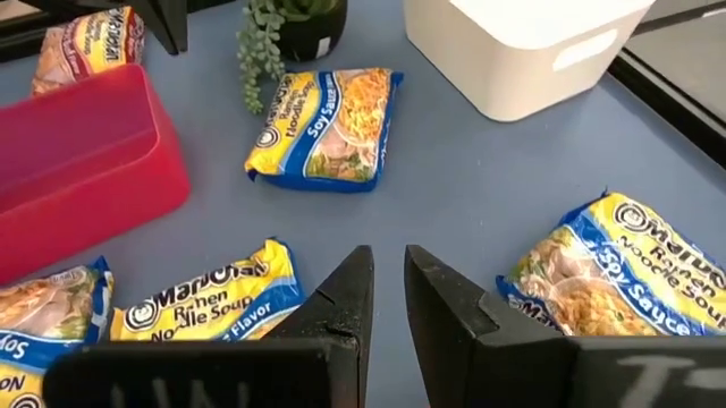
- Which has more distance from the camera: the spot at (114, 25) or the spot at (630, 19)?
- the spot at (114, 25)
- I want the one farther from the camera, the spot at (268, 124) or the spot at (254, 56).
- the spot at (254, 56)
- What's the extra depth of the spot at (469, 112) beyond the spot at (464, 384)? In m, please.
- 0.275 m
